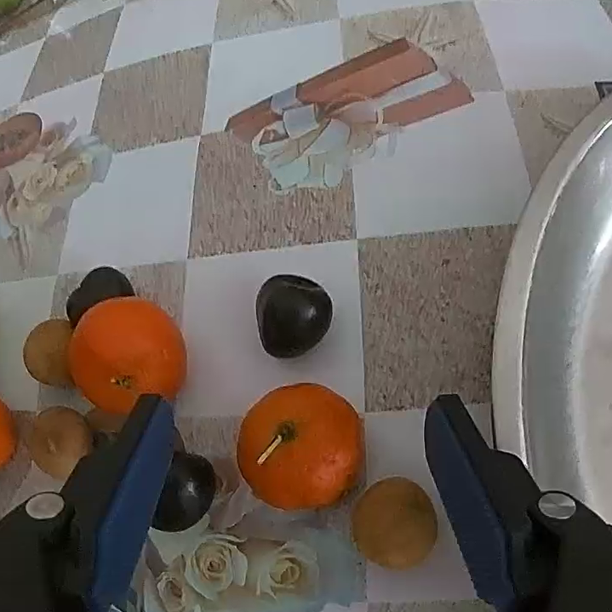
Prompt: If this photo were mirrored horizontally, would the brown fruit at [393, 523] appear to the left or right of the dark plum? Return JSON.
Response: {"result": "left"}

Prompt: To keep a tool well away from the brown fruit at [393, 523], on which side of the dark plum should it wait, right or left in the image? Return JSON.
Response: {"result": "left"}

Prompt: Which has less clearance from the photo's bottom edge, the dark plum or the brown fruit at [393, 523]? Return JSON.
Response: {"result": "the brown fruit"}

